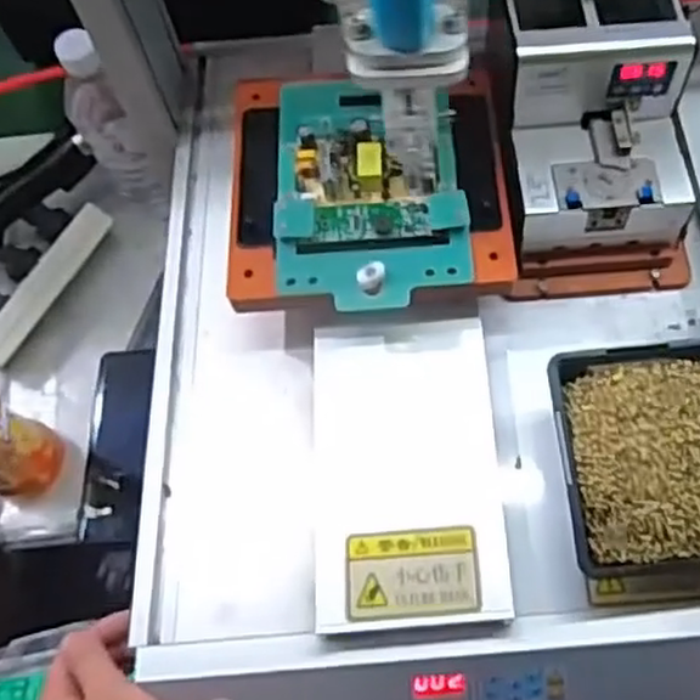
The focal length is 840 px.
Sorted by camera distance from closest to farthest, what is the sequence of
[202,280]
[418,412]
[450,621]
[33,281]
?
[450,621] < [418,412] < [202,280] < [33,281]

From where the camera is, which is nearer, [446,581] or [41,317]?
[446,581]

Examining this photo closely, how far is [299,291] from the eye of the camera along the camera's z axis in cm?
57.6

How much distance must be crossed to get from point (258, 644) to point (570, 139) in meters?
0.399

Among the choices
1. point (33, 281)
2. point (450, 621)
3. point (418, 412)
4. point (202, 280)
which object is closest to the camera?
point (450, 621)

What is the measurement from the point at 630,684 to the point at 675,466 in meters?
0.143

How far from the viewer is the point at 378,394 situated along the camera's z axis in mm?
582

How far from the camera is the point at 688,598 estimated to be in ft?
1.746

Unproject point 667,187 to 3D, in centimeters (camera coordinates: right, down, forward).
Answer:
(22.4, -11.4, 56.5)

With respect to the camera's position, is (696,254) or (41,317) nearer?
(696,254)

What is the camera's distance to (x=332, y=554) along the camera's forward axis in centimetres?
53.9

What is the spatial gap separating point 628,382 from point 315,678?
27.5 cm

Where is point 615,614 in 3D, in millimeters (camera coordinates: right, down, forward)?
(170, 167, 534)

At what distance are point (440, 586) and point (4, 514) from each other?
412 millimetres

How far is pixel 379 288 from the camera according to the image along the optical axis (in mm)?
570

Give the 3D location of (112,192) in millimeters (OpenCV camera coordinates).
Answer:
(-230, -156, 840)

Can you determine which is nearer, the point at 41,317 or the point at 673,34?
the point at 673,34

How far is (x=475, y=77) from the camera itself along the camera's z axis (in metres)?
0.635

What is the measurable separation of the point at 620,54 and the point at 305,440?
33.9cm

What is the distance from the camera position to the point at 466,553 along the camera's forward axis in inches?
20.90

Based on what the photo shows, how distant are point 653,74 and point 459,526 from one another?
0.331 m

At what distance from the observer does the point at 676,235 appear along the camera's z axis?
0.599 meters

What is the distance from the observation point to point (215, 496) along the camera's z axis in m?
0.585
